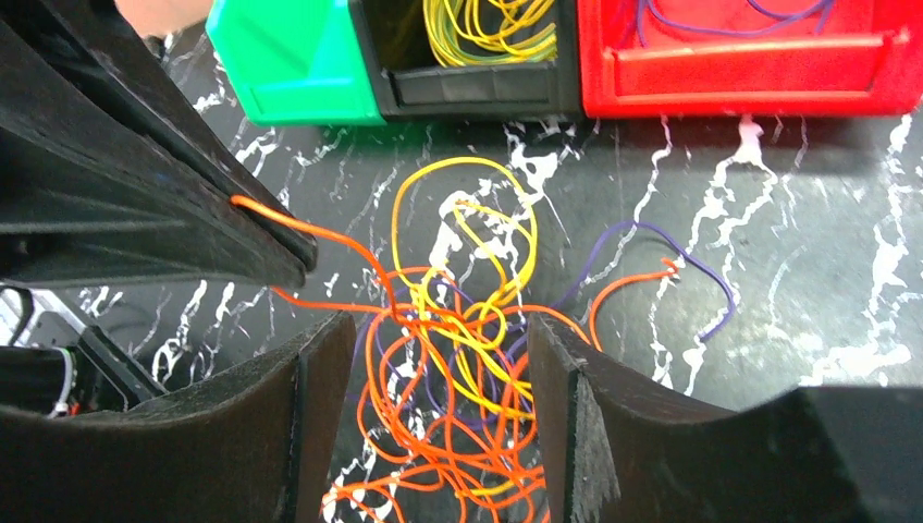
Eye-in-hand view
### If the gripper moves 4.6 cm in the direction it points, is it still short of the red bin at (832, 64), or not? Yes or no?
yes

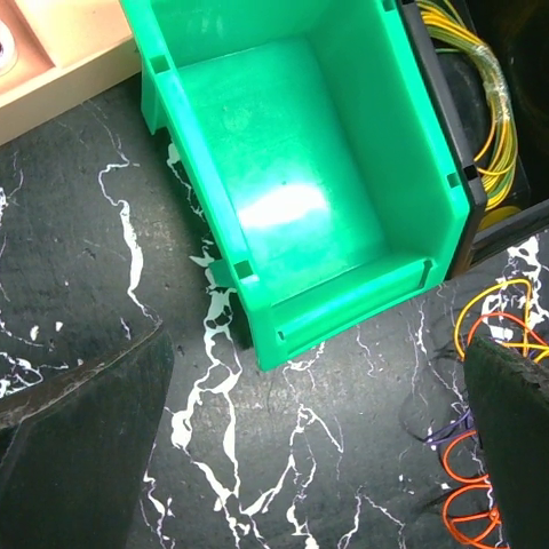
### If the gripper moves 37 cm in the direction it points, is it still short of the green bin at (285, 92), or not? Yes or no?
no

